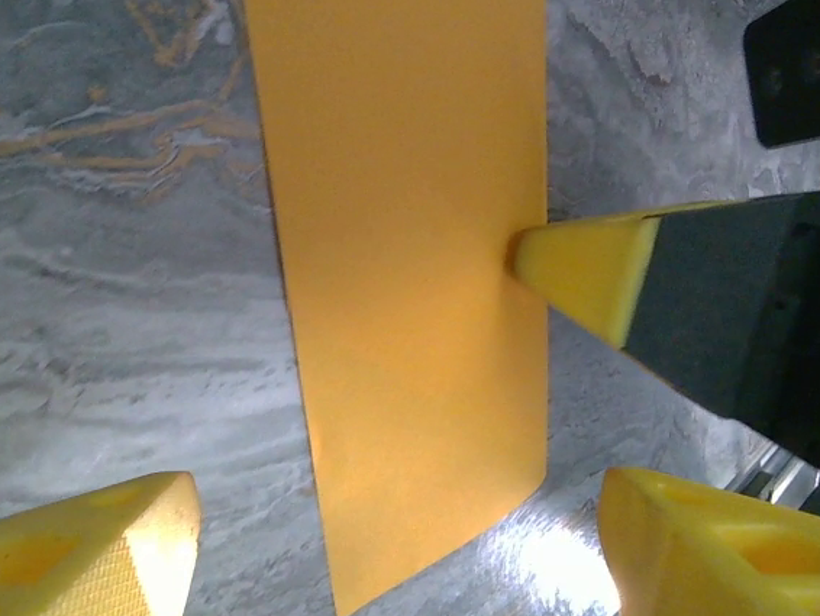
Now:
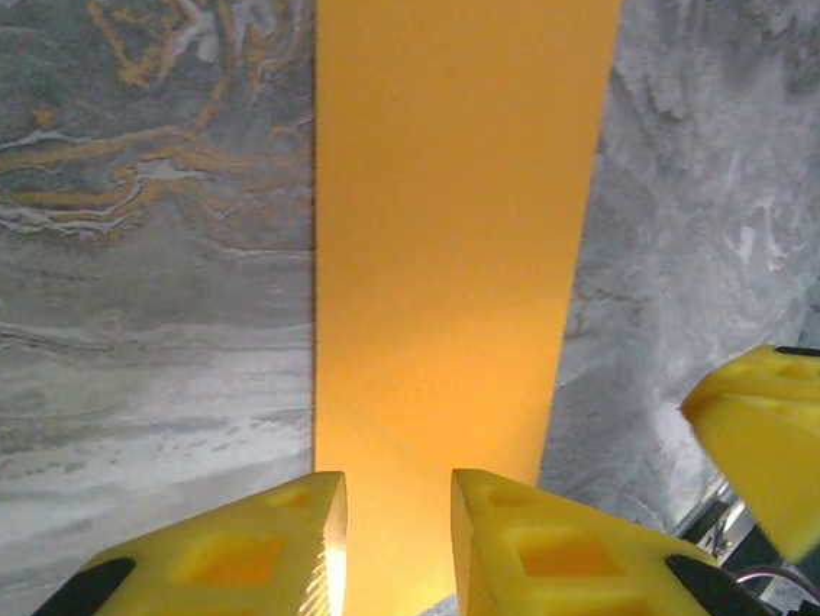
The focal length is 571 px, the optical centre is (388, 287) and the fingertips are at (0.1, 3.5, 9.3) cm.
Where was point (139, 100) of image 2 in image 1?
[172, 78]
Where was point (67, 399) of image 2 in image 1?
[127, 337]
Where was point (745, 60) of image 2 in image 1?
[730, 24]
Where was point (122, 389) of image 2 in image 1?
[172, 329]
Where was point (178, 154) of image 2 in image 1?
[206, 123]
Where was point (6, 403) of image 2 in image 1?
[79, 338]
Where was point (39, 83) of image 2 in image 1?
[92, 66]
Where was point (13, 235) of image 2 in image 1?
[78, 194]
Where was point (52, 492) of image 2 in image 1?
[120, 420]
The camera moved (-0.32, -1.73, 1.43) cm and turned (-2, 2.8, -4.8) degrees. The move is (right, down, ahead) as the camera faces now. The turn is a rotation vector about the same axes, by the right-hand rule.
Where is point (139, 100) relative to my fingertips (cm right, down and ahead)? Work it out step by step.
Same point in image 1: (172, 78)
Lens distortion: small
With the camera's turn undone = (172, 78) rotated by (2, -2.8, 4.8) degrees = (156, 32)
Shift in y = 32 − 100 = -68 px
Pixels from centre = 32 − 287 = -255 px
Depth = (focal length × move down − pixels from centre × move ahead) / shift = (571 × (-1.73) − (-255) × 1.43) / (-68) = (-987.83 − (-364.65)) / (-68) = -623.18 / (-68) = 9.2 cm
Right of the camera = (x − centre x) × depth / focal length = (139 − 388) × 9.2 / 571 = -4.0 cm
Down from the camera = (y − centre y) × depth / focal length = (100 − 287) × 9.2 / 571 = -3.0 cm
From the fingertips = (right, down, depth) − fingertips = (-4.0, -3.0, 9.2) − (0.1, 3.5, 9.3) = (-4.1, -6.5, -0.1) cm
Is that point where the fingertips would close? no
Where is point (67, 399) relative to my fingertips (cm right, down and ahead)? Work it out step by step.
Same point in image 1: (127, 337)
Lens distortion: small
With the camera's turn undone = (127, 337) rotated by (2, -2.8, 4.8) degrees = (90, 294)
Shift in y = 294 − 399 = -105 px
Pixels from centre = 294 − 287 = 7 px
Depth = (focal length × move down − pixels from centre × move ahead) / shift = (571 × (-1.73) − 7 × 1.43) / (-105) = (-987.83 − 10.01) / (-105) = -997.84 / (-105) = 9.5 cm
Right of the camera = (x − centre x) × depth / focal length = (67 − 388) × 9.5 / 571 = -5.3 cm
Down from the camera = (y − centre y) × depth / focal length = (399 − 287) × 9.5 / 571 = 1.9 cm
From the fingertips = (right, down, depth) − fingertips = (-5.3, 1.9, 9.5) − (0.1, 3.5, 9.3) = (-5.4, -1.6, 0.2) cm
Is that point where the fingertips would close? no
